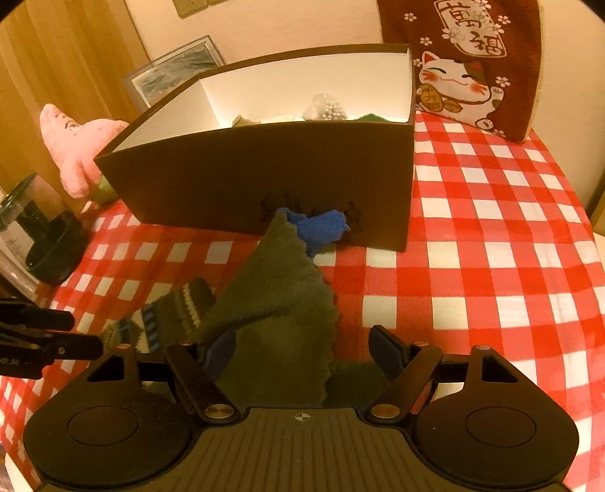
range to the surface at (106,234) ... 359 mm
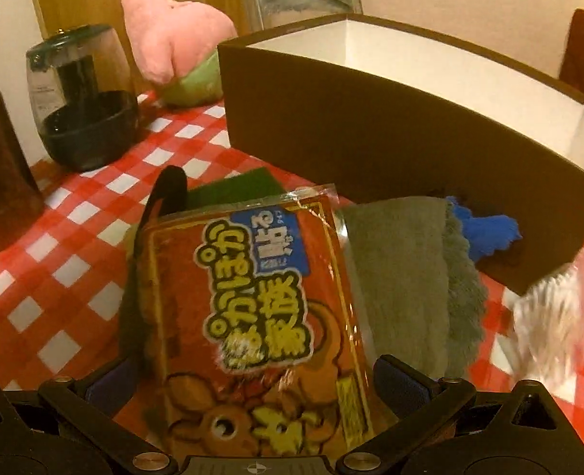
range to the surface at (105,228) ... 294 mm
